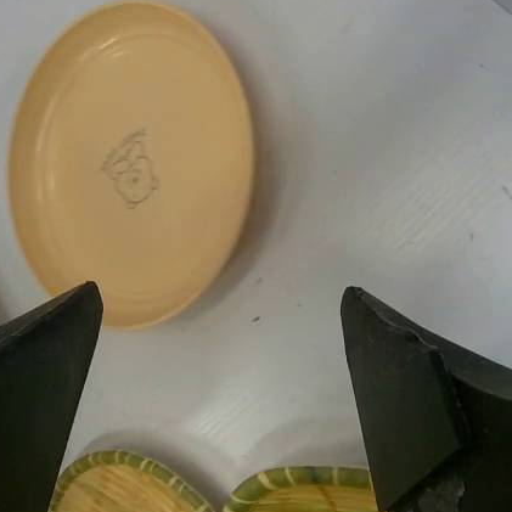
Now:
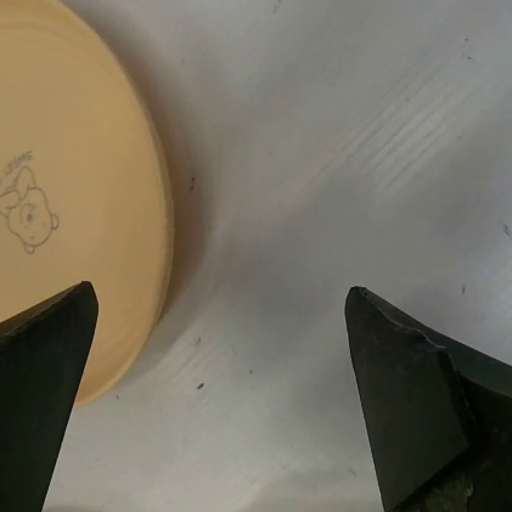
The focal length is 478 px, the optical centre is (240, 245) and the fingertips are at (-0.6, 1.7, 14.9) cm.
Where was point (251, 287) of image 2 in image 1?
[306, 239]
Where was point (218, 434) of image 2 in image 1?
[266, 361]
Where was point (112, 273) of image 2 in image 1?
[195, 227]
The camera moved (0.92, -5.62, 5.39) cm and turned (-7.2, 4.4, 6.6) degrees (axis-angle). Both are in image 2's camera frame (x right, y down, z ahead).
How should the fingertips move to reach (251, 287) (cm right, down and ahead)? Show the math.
In image 1: (306, 239)
Lens distortion: small
Without the rotation = (306, 239) rotated by (7.2, -4.4, -6.6) degrees = (265, 173)
Disparity in y = 173 − 287 = -114 px
Pixels from centre = 173 − 245 = -72 px
Depth = (focal length × move down − pixels from centre × move ahead) ÷ disparity = (478 × (-5.62) − (-72) × 5.39) ÷ (-114) = (-2686.36 − (-388.08)) ÷ (-114) = -2298.28 ÷ (-114) = 20.2 cm
Right of the camera = (x − centre x) × depth ÷ focal length = (251 − 240) × 20.2 ÷ 478 = 0.5 cm
Down from the camera = (y − centre y) × depth ÷ focal length = (287 − 245) × 20.2 ÷ 478 = 1.8 cm
From the fingertips = (right, down, depth) − fingertips = (0.5, 1.8, 20.2) − (-0.6, 1.7, 14.9) = (1.1, 0.1, 5.3) cm
Is that point where the fingertips would close? no
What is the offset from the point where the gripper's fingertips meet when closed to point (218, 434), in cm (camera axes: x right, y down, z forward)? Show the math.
In image 1: (266, 361)
Lens distortion: small
Without the rotation = (266, 361) rotated by (7.2, -4.4, -6.6) degrees = (239, 297)
Disparity in y = 297 − 434 = -137 px
Pixels from centre = 297 − 245 = 52 px
Depth = (focal length × move down − pixels from centre × move ahead) ÷ disparity = (478 × (-5.62) − 52 × 5.39) ÷ (-137) = (-2686.36 − 280.28) ÷ (-137) = -2966.64 ÷ (-137) = 21.7 cm
Right of the camera = (x − centre x) × depth ÷ focal length = (218 − 240) × 21.7 ÷ 478 = -1.0 cm
Down from the camera = (y − centre y) × depth ÷ focal length = (434 − 245) × 21.7 ÷ 478 = 8.6 cm
From the fingertips = (right, down, depth) − fingertips = (-1.0, 8.6, 21.7) − (-0.6, 1.7, 14.9) = (-0.4, 6.9, 6.8) cm
Is that point where the fingertips would close? no
